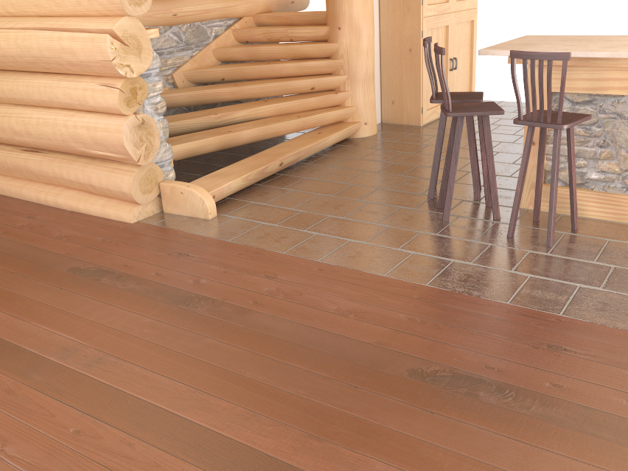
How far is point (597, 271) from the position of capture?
4.11 m

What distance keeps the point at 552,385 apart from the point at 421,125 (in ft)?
18.7

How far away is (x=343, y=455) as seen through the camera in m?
2.68

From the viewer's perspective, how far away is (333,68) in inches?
301

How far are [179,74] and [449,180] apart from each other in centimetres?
368

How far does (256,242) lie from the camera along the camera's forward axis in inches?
194

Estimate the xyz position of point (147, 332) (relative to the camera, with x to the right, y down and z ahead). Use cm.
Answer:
(-94, 55, 372)

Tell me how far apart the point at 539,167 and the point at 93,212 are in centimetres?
370

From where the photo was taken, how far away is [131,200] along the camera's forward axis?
5.44m

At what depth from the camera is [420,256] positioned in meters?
4.50

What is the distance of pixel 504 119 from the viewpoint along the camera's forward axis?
843 cm

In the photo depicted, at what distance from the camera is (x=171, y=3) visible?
22.9 feet

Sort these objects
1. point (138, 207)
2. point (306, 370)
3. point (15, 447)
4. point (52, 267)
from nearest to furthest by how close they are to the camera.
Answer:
point (15, 447) < point (306, 370) < point (52, 267) < point (138, 207)

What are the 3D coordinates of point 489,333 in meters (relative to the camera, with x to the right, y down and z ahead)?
(0.94, 0.53, 3.49)

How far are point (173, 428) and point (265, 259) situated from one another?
184 centimetres

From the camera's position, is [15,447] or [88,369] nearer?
[15,447]

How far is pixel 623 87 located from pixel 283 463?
357 centimetres

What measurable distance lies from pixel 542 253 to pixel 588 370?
4.64 feet

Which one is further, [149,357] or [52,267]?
[52,267]

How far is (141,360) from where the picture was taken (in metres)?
3.45

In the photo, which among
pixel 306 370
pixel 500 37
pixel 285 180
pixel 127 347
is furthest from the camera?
pixel 500 37

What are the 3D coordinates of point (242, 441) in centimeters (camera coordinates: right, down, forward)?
(-31, 88, 280)

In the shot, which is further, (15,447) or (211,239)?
(211,239)
